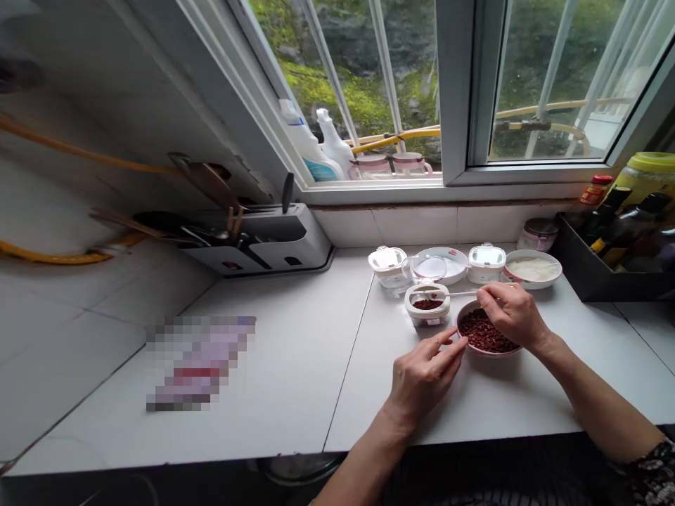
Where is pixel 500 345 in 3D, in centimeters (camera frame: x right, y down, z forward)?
(21.9, 18.6, 26.1)

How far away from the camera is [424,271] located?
43.9 cm

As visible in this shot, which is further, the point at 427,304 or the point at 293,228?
the point at 293,228

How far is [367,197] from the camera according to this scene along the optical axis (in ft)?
1.724

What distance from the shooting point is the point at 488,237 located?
1.608ft

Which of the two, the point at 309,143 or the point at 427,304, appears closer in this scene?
the point at 427,304

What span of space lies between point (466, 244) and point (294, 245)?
39.4 centimetres

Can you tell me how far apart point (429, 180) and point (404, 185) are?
59mm

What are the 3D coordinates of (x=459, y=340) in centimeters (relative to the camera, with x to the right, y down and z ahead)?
(15.7, 16.8, 27.7)

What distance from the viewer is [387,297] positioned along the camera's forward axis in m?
0.468

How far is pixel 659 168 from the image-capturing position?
17.6 cm

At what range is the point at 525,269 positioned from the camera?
354 mm

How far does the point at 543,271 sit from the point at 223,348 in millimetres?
616

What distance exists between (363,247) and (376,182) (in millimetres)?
233

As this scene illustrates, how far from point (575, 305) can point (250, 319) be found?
24.84 inches

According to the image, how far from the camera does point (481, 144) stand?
38.6 cm

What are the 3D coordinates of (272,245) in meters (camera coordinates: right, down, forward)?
(-0.115, -0.019, 0.557)

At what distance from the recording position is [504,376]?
255 millimetres

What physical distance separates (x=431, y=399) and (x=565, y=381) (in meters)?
0.163

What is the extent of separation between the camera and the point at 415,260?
1.557ft
